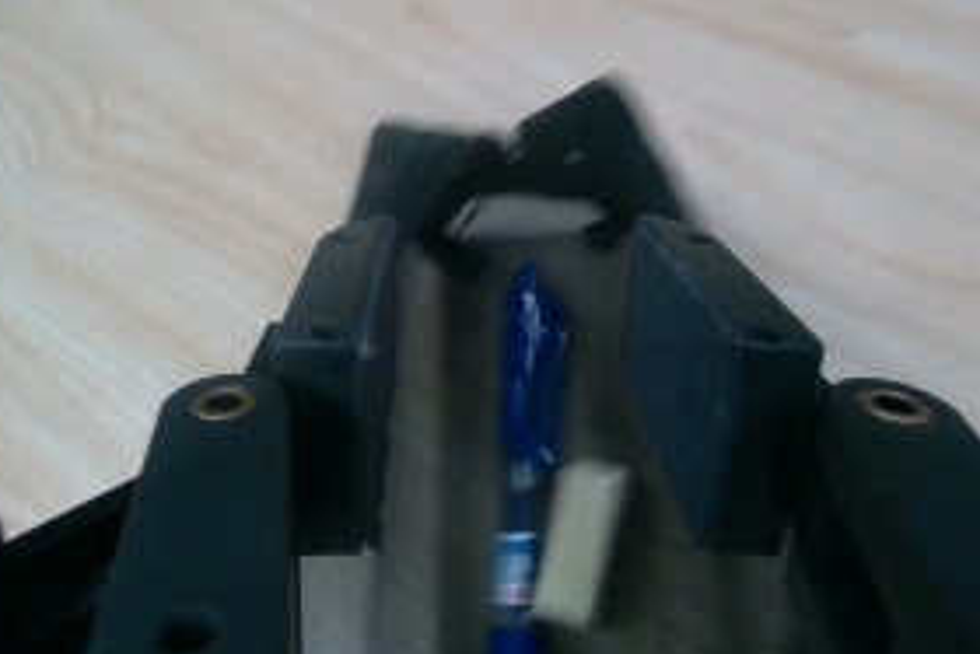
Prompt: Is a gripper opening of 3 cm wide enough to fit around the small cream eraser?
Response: yep

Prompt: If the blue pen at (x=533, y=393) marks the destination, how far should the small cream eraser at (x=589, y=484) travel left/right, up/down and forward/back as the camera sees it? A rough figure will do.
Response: left by 1 cm, up by 2 cm, forward by 1 cm

